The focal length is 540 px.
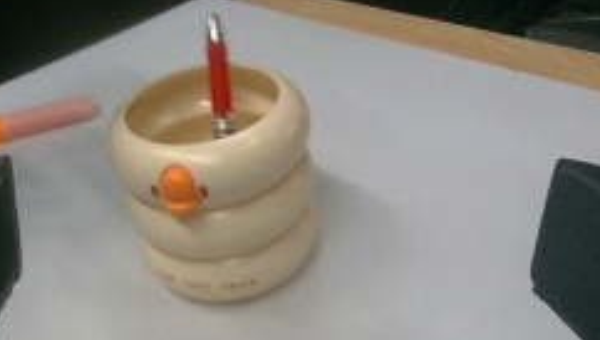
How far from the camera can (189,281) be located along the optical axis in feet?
0.88

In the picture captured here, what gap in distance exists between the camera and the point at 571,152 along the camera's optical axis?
36.6cm

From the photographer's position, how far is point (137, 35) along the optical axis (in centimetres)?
59.4

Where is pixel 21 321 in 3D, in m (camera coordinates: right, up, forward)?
(-0.155, -0.085, 0.284)

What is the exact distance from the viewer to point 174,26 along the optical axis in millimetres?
604

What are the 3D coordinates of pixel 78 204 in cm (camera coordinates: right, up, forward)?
(-15.6, -2.5, 36.3)

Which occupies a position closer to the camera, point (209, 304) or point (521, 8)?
point (209, 304)

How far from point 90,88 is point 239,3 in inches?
8.89

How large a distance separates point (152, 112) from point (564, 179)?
239mm

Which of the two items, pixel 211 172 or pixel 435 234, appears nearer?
pixel 211 172

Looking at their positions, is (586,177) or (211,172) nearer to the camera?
(586,177)

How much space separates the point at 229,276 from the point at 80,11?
911 millimetres

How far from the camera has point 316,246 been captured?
315 mm

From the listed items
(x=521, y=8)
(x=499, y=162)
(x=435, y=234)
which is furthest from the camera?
(x=521, y=8)

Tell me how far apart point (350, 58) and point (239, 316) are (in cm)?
29.2

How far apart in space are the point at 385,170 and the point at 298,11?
1.131 ft

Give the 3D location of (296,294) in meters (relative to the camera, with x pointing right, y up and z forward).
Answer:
(-0.003, -0.065, 0.289)

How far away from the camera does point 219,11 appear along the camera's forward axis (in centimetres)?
62.7

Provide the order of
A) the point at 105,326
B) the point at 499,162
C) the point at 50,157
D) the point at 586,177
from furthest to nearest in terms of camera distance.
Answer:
the point at 50,157, the point at 499,162, the point at 105,326, the point at 586,177

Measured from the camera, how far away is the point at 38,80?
1.728ft

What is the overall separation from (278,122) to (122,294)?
138mm

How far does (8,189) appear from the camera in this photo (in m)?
0.08

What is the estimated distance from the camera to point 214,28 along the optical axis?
28.3 cm
